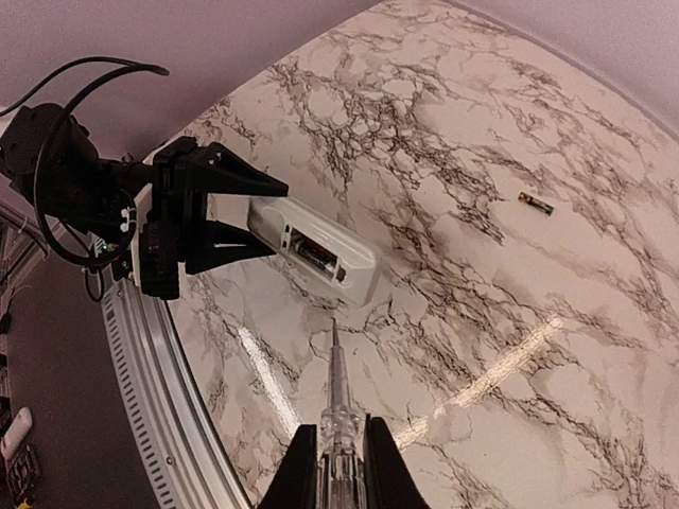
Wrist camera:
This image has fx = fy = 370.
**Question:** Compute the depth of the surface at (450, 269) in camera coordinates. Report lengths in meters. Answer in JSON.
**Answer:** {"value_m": 0.373}

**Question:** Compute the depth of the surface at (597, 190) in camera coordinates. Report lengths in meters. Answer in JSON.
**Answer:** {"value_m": 0.349}

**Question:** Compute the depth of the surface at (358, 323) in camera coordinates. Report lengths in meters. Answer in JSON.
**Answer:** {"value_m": 0.381}

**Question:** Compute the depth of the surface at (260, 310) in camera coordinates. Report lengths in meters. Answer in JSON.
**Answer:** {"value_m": 0.424}

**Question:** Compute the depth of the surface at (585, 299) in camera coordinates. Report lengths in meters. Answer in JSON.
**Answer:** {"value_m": 0.310}

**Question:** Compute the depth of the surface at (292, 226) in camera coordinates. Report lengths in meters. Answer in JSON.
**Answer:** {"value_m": 0.270}

